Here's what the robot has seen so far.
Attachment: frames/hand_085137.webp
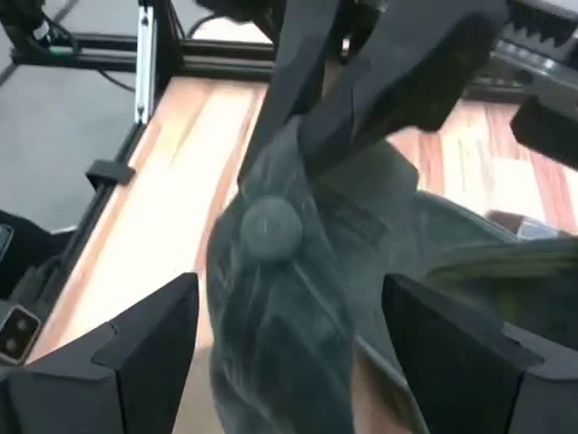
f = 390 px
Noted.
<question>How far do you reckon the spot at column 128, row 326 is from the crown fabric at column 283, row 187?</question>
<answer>around 5.5cm</answer>
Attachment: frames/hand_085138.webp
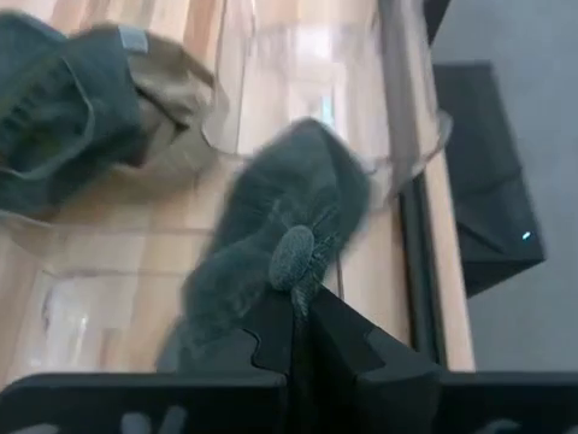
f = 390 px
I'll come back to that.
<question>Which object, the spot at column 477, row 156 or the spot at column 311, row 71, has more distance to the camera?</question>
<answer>the spot at column 477, row 156</answer>
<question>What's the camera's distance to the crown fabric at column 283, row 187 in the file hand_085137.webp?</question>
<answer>around 10.8cm</answer>
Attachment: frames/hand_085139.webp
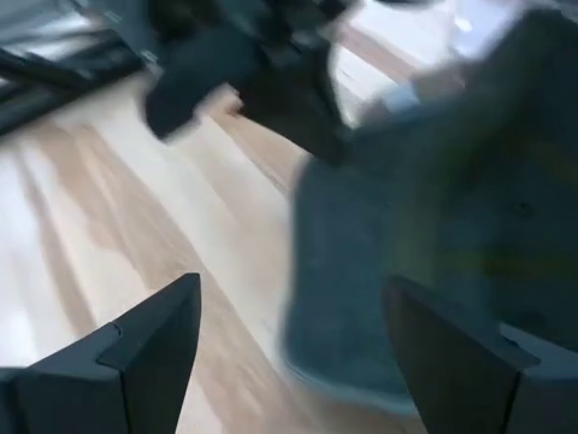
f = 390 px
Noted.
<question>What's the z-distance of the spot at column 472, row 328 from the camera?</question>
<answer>around 7.5cm</answer>
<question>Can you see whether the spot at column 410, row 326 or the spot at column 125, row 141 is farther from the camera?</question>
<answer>the spot at column 125, row 141</answer>
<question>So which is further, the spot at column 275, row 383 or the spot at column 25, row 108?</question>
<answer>the spot at column 25, row 108</answer>
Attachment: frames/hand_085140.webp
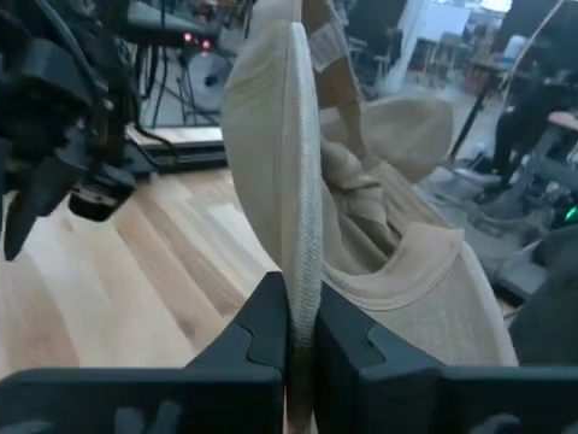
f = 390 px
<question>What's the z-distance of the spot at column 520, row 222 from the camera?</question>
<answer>around 314.2cm</answer>
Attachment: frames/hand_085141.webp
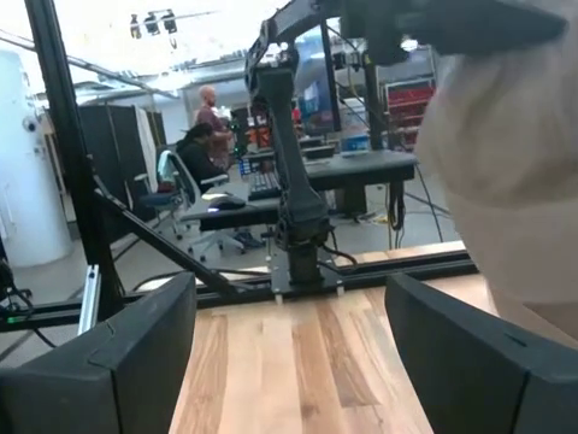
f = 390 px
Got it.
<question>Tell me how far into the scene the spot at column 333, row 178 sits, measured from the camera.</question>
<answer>around 131.6cm</answer>
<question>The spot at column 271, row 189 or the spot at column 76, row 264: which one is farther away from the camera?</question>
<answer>the spot at column 76, row 264</answer>
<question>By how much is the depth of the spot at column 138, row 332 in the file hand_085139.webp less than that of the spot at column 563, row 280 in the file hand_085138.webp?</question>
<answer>113.7cm</answer>
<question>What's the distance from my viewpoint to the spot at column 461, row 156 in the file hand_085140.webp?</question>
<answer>around 380.8cm</answer>
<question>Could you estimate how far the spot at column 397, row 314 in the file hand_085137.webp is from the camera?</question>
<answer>around 9.9cm</answer>
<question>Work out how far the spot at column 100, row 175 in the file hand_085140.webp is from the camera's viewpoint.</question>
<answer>around 29.3cm</answer>
